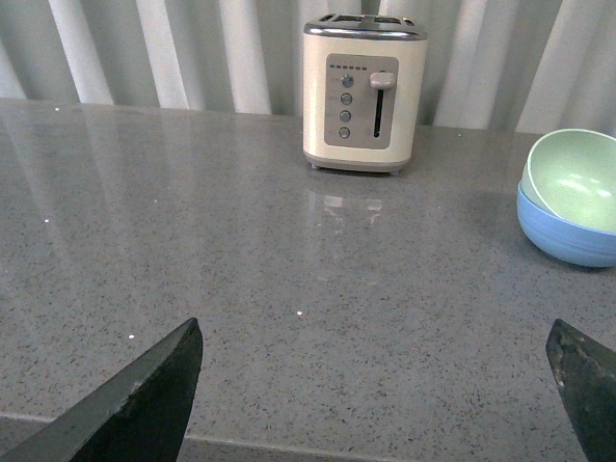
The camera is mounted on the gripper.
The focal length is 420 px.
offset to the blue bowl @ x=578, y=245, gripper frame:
right 0.209 m, then down 0.112 m, then forward 0.238 m
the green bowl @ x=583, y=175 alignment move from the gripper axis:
right 0.263 m, then down 0.086 m
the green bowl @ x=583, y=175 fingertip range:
0.442 m
